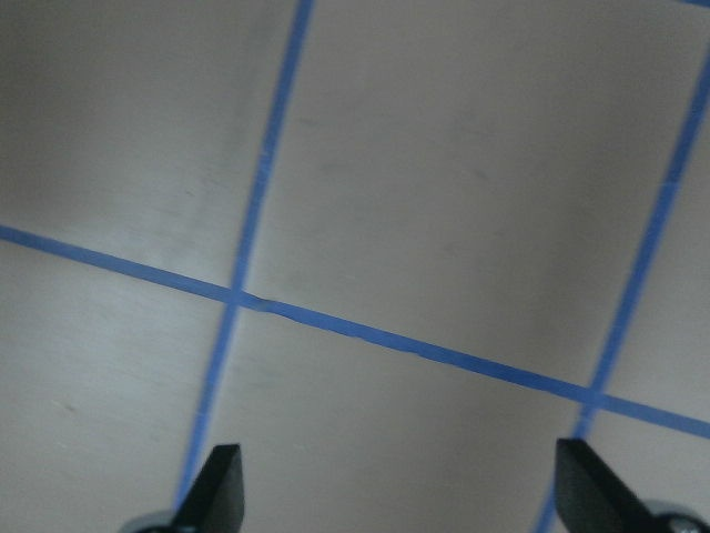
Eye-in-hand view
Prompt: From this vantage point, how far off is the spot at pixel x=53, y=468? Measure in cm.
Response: About 37.0 cm.

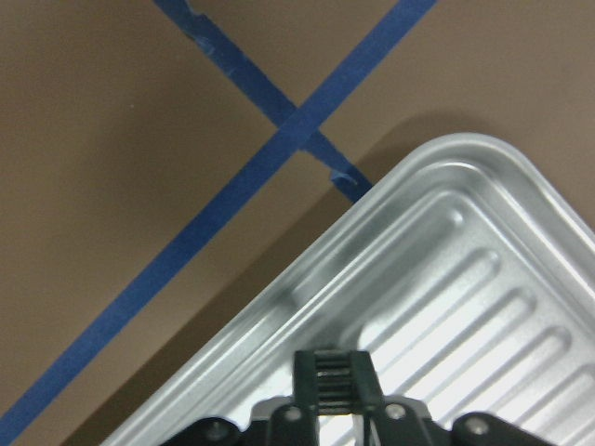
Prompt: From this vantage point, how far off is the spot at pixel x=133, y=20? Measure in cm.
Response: About 15.4 cm.

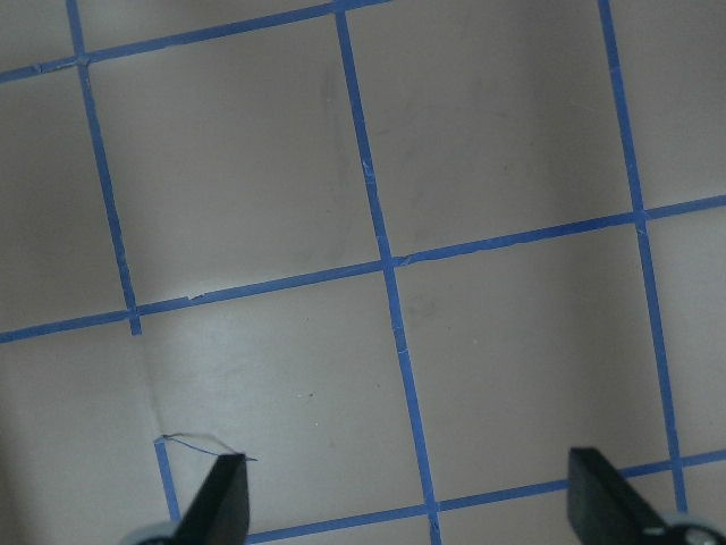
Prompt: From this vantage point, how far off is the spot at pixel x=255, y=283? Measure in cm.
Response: About 49.9 cm.

